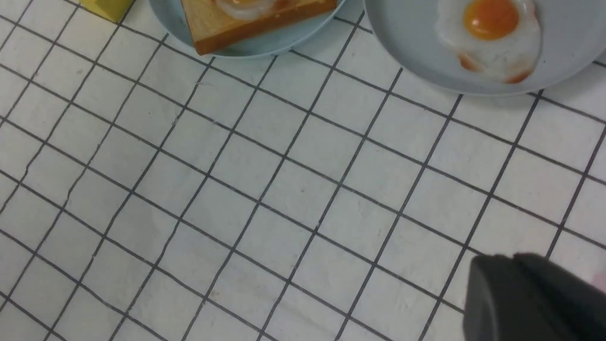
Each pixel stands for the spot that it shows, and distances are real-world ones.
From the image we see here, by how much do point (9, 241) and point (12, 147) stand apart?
82mm

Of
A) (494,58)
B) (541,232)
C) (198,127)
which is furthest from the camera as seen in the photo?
(198,127)

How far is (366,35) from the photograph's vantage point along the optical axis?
42.2cm

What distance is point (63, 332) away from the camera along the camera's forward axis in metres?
0.408

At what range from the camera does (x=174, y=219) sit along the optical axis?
41.4cm

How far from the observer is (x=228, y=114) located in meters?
0.428

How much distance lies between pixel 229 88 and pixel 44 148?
0.549 ft

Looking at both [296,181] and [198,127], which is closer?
[296,181]

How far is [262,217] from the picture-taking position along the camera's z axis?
40.1 centimetres

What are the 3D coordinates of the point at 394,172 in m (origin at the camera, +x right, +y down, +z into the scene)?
(0.066, 0.002, 0.391)

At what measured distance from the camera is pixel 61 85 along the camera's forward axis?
46.7 cm

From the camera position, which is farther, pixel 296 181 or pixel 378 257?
pixel 296 181

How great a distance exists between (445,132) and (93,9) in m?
0.315

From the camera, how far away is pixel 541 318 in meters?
0.089

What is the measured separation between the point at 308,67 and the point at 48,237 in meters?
0.249

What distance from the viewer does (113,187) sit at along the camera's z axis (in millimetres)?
431

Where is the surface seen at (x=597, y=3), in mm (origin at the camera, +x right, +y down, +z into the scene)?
(211, -120, 390)

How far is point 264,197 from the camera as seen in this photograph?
40.5 cm

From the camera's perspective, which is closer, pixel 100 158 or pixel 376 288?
pixel 376 288

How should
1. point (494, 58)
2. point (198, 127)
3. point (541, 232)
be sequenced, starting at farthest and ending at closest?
point (198, 127) → point (494, 58) → point (541, 232)

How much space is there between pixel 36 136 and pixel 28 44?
3.63 inches

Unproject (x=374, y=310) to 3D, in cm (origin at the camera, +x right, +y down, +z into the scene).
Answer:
(4.9, 9.6, 36.9)

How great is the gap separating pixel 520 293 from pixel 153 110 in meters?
0.389
